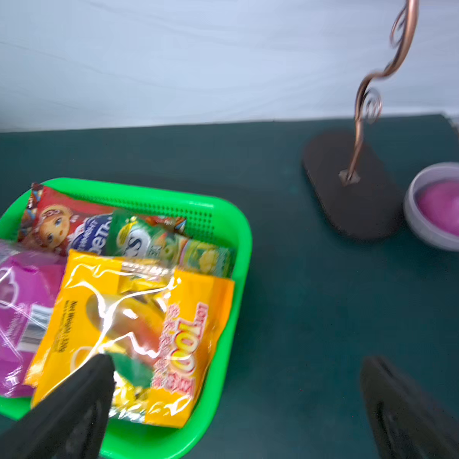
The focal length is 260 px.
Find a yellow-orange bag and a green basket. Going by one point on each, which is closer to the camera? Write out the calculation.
Yellow-orange bag: pixel (144, 313), depth: about 25.2 cm
Green basket: pixel (215, 220), depth: about 35.9 cm
Compare the depths: 25.2 < 35.9
Closer: yellow-orange bag
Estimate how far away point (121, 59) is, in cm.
50.3
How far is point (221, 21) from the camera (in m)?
0.43
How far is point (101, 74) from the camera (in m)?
0.53
